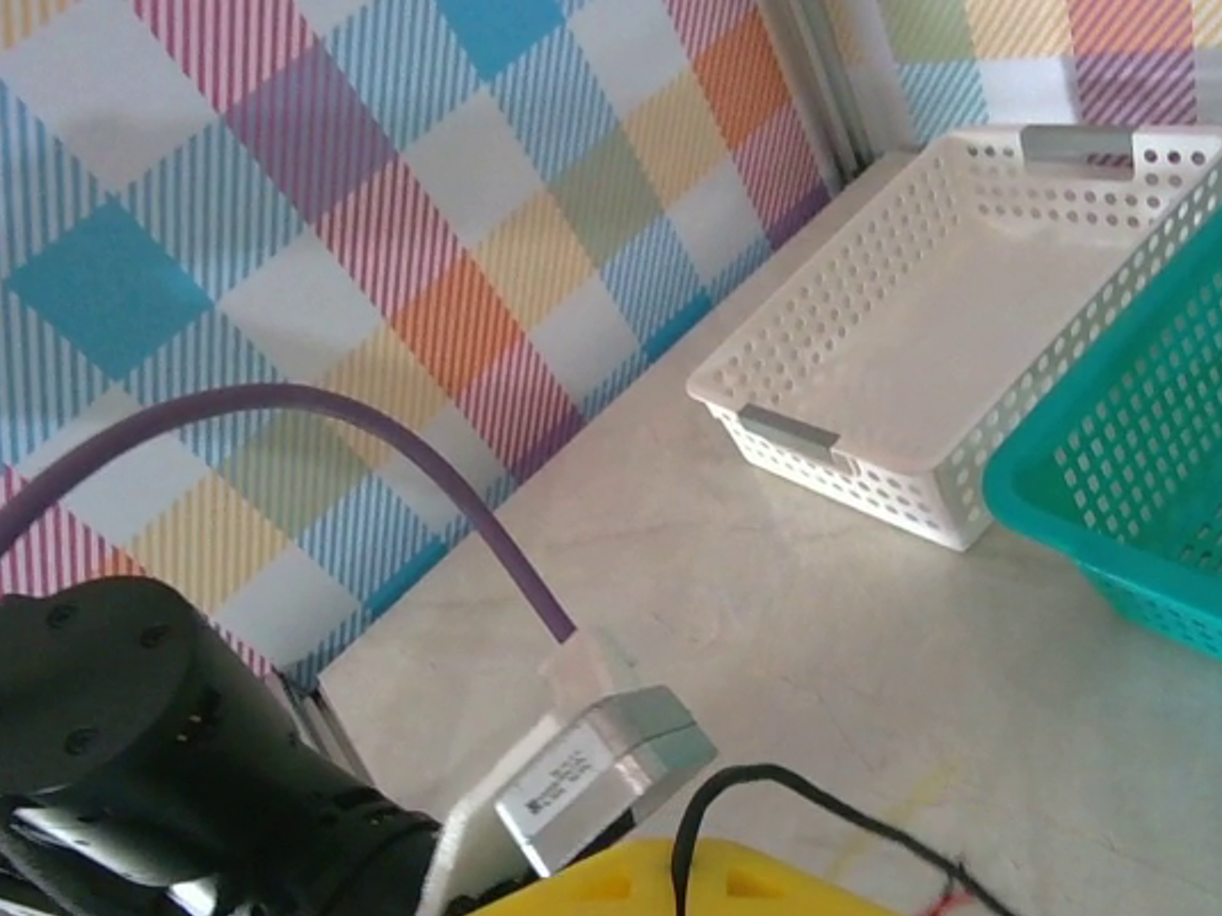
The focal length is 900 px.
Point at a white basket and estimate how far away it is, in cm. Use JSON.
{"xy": [882, 375], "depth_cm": 63.2}
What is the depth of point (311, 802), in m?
0.248
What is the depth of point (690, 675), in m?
0.544
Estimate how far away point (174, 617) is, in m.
0.216
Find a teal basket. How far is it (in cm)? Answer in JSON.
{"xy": [1211, 462], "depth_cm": 45.8}
